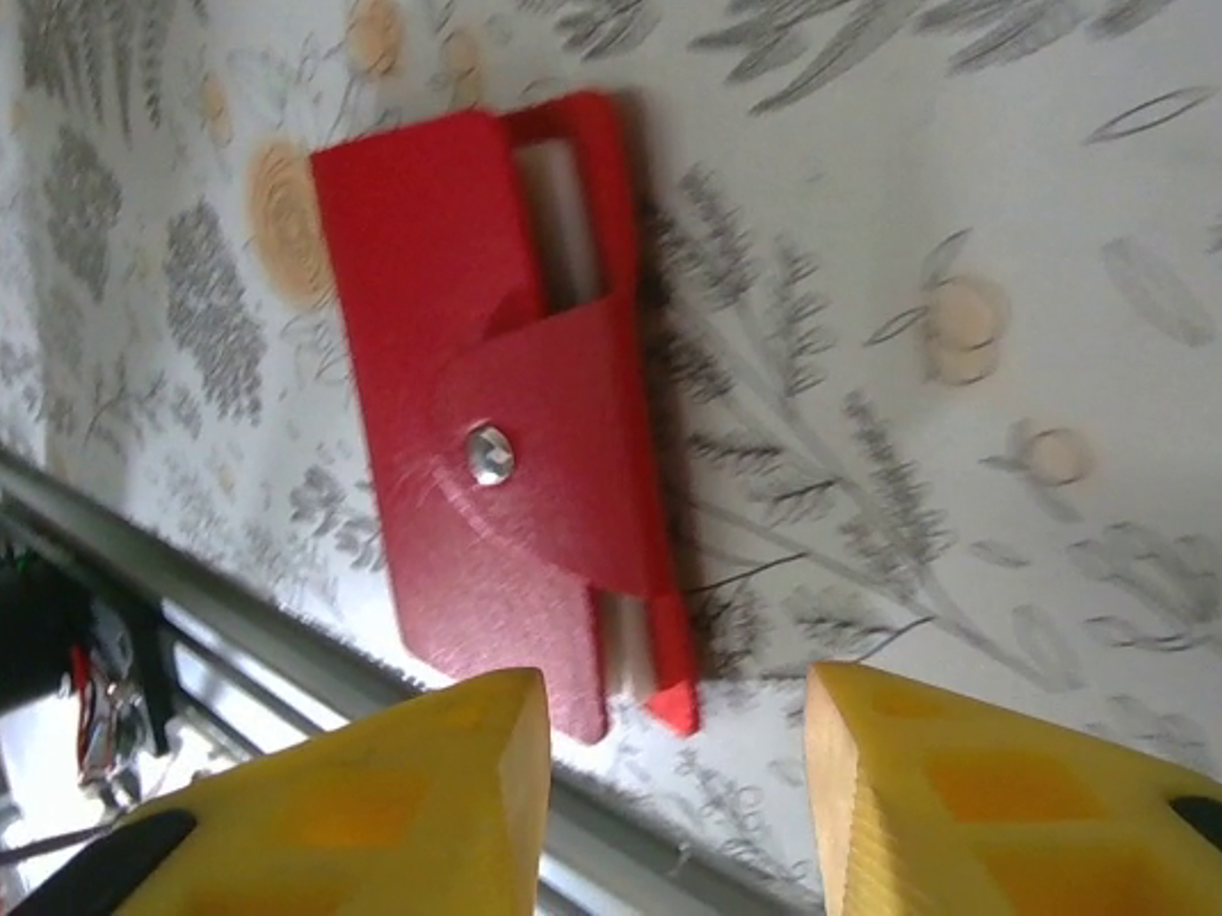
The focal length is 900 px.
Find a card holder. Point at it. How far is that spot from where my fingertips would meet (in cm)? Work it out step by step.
Where the fingertips would meet: pixel (678, 707), depth ≈ 9.3 cm
Card holder: pixel (501, 505), depth ≈ 14.8 cm
Forward = object depth − fingertip depth = 14.8 − 9.3 = 5.5 cm
Right of the fingertips ≈ -2.9 cm
Down from the fingertips ≈ -1.3 cm
Total distance = √(forward² + right² + down²) = √(5.5² + (-2.9)² + (-1.3)²) = 6.4 cm
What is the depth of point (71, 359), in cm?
33.9
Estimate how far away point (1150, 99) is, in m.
0.091
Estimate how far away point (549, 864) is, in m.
0.192
